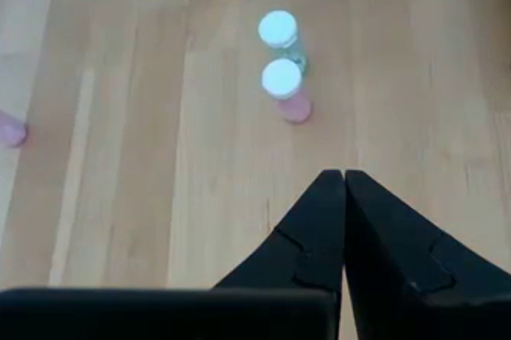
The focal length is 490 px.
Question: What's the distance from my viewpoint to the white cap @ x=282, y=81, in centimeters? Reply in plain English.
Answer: From the lens, the white cap @ x=282, y=81 is about 32.3 centimeters away.

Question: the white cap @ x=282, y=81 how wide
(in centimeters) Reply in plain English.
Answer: To fit around the white cap @ x=282, y=81, the fingers should spread 2.6 centimeters.

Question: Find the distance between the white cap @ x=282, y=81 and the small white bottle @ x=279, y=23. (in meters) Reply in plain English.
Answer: The distance of the white cap @ x=282, y=81 from the small white bottle @ x=279, y=23 is about 0.043 meters.

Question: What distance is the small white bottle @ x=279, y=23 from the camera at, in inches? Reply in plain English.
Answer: From where the picture was taken, the small white bottle @ x=279, y=23 is about 13.3 inches away.

